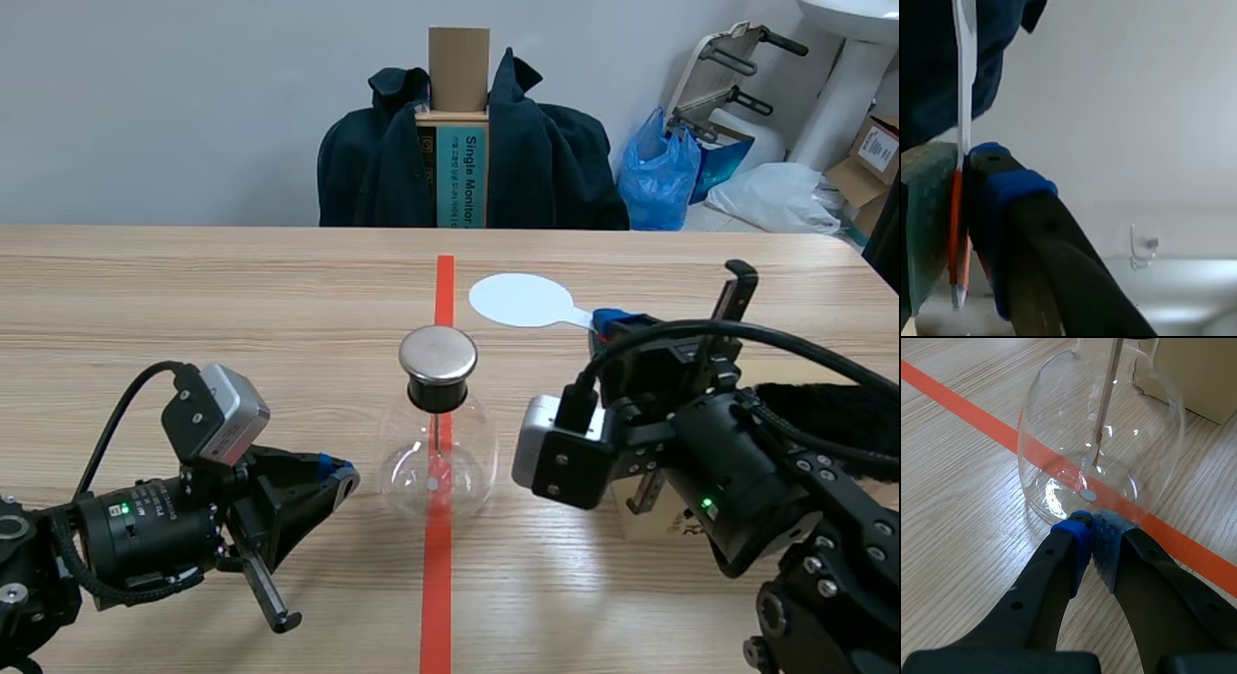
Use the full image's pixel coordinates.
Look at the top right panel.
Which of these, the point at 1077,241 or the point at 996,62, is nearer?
the point at 1077,241

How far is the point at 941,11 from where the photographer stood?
49.1cm

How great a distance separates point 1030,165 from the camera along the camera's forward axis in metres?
2.06

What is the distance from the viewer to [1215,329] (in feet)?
9.55

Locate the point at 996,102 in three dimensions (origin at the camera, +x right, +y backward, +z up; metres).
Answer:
(-0.229, -1.669, 0.207)

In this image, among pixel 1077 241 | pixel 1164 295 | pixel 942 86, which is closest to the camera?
pixel 1077 241

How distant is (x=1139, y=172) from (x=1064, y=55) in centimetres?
77.3

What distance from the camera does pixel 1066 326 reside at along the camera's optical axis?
2.68 inches

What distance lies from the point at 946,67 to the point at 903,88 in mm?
54

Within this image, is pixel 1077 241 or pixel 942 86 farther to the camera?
pixel 942 86

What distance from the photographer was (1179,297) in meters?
2.73

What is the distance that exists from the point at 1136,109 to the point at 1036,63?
14.88 inches

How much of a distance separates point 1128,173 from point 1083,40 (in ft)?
2.70

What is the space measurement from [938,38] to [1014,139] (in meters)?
1.37

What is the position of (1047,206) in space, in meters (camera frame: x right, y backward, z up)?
(-0.004, -0.097, -0.007)

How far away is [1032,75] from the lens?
1.53m

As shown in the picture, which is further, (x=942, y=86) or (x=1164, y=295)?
(x=1164, y=295)

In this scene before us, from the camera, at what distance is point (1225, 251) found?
2420 mm

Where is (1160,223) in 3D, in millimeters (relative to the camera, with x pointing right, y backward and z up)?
(409, -2490, -253)

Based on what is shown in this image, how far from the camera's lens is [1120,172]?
82.40 inches

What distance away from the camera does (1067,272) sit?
0.256 ft

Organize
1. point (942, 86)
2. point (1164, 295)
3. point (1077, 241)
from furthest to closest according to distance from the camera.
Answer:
1. point (1164, 295)
2. point (942, 86)
3. point (1077, 241)

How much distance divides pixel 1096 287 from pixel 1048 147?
6.076ft
